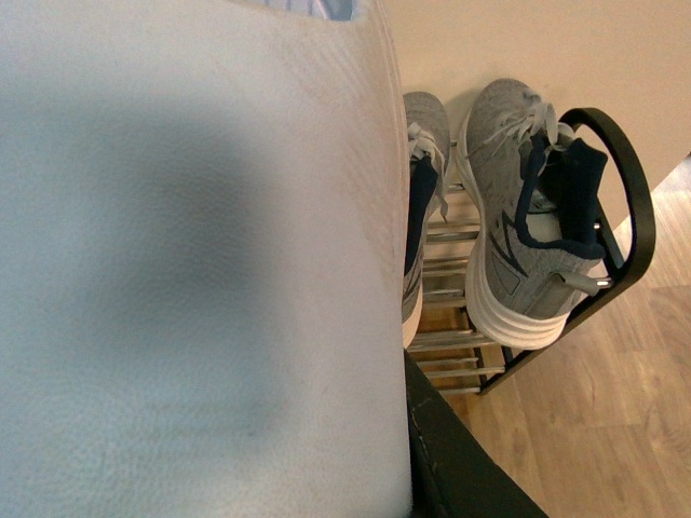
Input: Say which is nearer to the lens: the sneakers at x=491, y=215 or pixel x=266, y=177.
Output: pixel x=266, y=177
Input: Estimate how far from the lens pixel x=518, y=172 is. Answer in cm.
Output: about 30.4 centimetres
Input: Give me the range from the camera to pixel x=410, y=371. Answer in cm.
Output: about 8.1 centimetres
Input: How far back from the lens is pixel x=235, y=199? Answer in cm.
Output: about 6.6 centimetres
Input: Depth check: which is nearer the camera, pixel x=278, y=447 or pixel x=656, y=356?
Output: pixel x=278, y=447
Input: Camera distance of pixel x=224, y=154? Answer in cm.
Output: about 6.6 centimetres
